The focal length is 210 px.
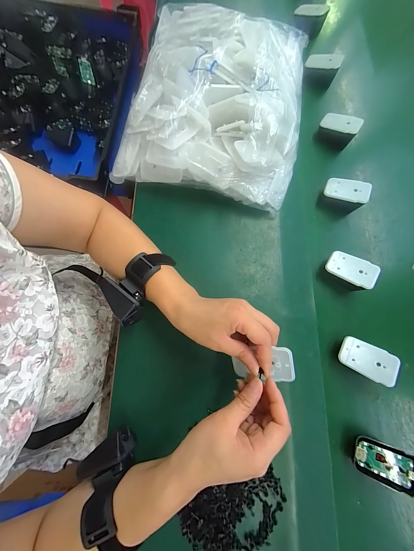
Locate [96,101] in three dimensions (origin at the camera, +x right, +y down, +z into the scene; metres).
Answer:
(-0.292, -0.462, 0.564)

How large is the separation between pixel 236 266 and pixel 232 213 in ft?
0.29

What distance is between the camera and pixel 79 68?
554 millimetres

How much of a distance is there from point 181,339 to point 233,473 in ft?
0.55

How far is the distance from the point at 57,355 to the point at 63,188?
22.4 centimetres

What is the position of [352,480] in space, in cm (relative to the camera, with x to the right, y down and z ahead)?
(19.8, 27.8, 28.8)

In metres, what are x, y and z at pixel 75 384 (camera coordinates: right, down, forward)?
(-0.198, 0.163, 0.319)

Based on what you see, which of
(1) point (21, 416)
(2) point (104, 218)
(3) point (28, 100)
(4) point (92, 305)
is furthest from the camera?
(3) point (28, 100)

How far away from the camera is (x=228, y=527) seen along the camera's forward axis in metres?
0.26

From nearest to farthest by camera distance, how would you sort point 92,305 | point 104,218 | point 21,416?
point 21,416 → point 104,218 → point 92,305

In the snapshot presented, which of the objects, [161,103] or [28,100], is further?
[28,100]

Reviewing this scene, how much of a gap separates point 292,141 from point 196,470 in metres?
0.43

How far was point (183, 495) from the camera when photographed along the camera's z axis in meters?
0.19

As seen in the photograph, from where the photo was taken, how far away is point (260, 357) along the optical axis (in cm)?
22.3

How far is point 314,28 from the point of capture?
1.537ft

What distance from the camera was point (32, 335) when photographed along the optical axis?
8.19 inches

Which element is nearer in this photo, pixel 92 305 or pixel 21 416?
pixel 21 416

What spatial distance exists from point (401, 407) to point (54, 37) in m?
1.13

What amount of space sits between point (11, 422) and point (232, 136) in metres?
0.43

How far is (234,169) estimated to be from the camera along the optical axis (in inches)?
12.25

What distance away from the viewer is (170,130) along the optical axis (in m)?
0.30

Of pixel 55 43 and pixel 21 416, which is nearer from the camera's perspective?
pixel 21 416

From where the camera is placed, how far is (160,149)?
310mm
